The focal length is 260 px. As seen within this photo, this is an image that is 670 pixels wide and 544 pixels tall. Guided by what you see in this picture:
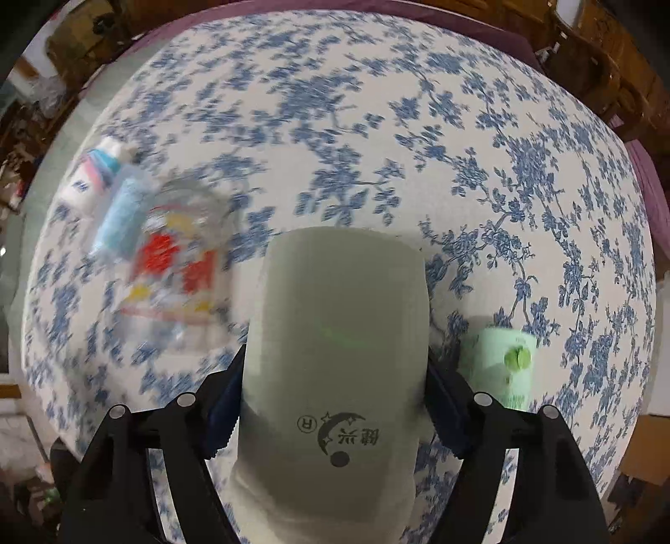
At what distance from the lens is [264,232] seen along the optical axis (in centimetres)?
17.8

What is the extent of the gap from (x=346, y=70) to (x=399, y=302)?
0.876 ft

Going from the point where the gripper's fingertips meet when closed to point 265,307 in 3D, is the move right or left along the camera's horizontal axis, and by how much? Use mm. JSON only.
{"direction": "left", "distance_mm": 24}

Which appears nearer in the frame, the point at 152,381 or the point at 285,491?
the point at 285,491

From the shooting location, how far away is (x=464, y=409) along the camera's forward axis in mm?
68

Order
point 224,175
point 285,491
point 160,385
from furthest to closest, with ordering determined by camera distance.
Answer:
point 224,175 → point 160,385 → point 285,491

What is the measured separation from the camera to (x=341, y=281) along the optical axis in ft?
0.273

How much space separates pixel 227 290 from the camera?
0.172 metres

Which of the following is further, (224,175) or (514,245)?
(224,175)

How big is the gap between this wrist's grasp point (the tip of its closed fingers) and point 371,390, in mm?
54

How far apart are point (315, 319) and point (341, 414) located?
32mm

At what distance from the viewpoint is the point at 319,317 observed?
0.080 m

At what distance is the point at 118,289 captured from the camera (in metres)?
0.179

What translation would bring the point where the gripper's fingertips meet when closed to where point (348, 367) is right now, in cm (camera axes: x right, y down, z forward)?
(0.4, -1.0, -5.2)

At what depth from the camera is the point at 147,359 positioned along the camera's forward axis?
0.166m

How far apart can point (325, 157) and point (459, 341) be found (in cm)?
16.9

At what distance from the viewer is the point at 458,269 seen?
0.544ft

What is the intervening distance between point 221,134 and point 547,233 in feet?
1.028

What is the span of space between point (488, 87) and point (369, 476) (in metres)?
0.374

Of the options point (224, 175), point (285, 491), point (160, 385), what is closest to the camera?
point (285, 491)

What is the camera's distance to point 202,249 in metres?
0.142

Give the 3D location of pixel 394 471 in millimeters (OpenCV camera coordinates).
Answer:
(21, 67, 71)

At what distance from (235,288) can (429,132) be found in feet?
0.676

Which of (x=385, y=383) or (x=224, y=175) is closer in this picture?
(x=385, y=383)

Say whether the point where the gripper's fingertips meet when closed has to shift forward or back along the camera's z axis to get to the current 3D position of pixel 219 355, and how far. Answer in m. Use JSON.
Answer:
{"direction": "forward", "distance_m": 0.035}

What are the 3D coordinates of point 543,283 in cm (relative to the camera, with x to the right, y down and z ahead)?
(17.2, 0.1, 15.9)

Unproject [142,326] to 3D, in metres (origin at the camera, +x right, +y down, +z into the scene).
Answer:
(-0.161, 0.037, 0.171)
